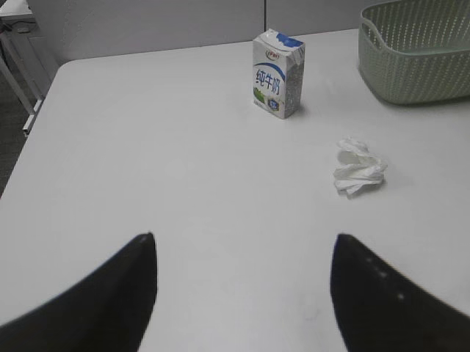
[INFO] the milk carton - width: 6.9 centimeters
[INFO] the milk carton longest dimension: 11.3 centimeters
